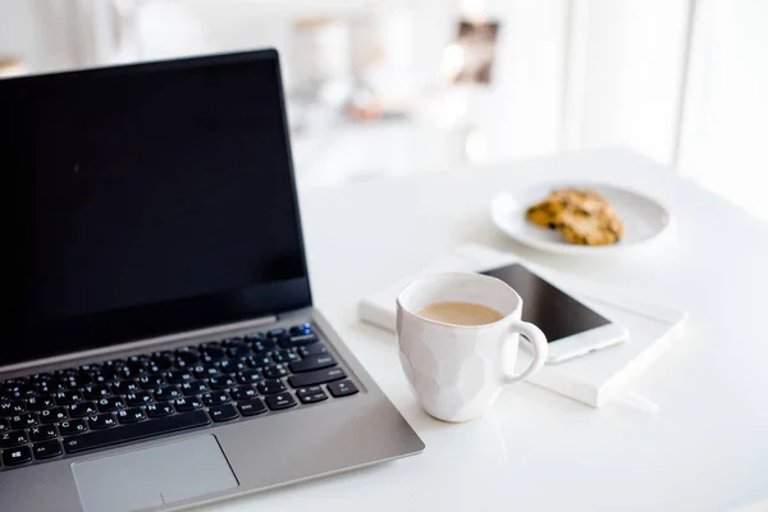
the coffee mug @ [462, 350]_width: 4 inches.
physical length of the white plate @ [548, 240]: 6 inches.
the white notebook @ [580, 370] actual length: 8 inches.
